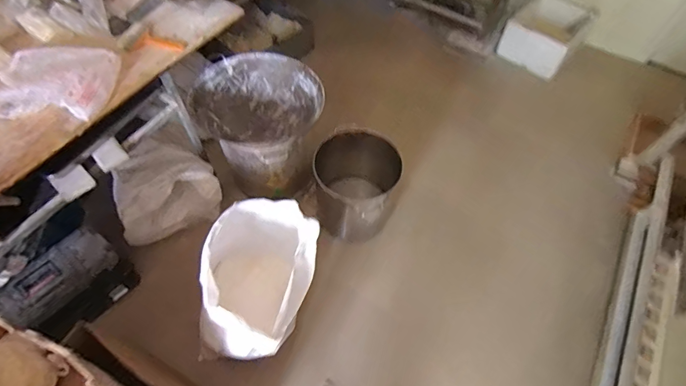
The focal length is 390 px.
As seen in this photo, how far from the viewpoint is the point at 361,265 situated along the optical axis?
1.669 meters

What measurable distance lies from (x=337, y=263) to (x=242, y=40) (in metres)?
1.432

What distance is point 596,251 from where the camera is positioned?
1.661 metres

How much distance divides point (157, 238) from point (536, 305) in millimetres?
1521

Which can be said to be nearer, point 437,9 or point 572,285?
point 572,285

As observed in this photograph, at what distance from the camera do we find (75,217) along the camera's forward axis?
4.820 ft

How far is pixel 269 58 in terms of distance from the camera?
1632 mm

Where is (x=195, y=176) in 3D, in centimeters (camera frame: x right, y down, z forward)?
(-56.8, -6.5, 151.9)

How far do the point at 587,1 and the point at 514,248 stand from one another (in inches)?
64.33

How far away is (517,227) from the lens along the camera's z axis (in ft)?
5.730

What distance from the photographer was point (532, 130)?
7.154 feet

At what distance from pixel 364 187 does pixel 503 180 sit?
803 mm

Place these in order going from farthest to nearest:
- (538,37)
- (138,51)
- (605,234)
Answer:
(538,37)
(605,234)
(138,51)

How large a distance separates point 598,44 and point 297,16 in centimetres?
185.2

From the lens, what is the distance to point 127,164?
1.497 m

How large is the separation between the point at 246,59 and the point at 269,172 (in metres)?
0.486

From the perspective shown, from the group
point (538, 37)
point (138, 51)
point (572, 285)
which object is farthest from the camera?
point (538, 37)

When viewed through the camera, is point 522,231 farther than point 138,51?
Yes

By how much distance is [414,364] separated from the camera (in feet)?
5.037

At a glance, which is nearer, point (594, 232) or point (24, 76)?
point (24, 76)

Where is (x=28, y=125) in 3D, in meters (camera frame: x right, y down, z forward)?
(-0.861, -0.184, 1.086)

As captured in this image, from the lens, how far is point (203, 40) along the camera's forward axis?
131.7 centimetres

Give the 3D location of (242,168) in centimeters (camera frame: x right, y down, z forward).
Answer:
(-40.4, -9.9, 157.5)
